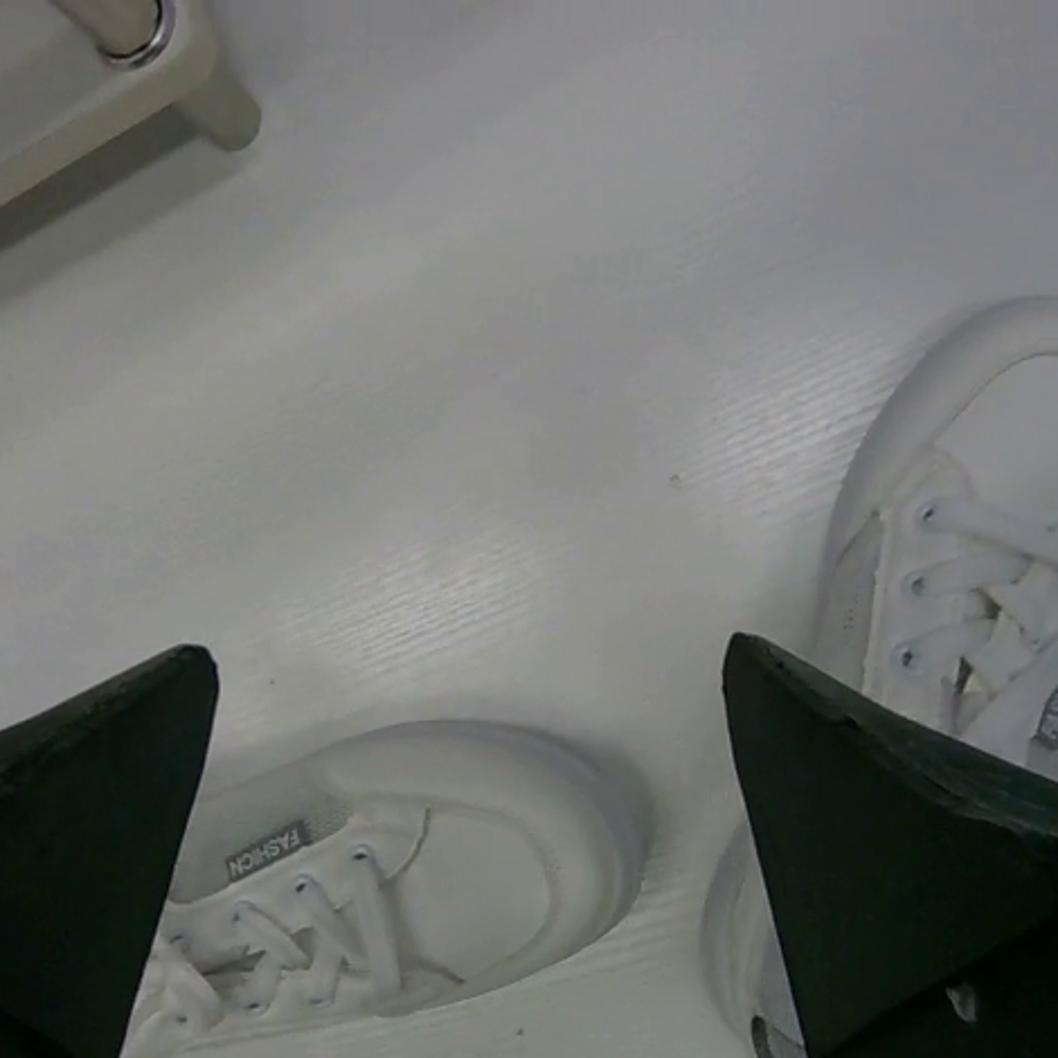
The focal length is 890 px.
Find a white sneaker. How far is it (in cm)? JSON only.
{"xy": [419, 865], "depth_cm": 26.9}
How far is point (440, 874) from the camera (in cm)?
26.8
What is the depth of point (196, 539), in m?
0.349
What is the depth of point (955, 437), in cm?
24.0
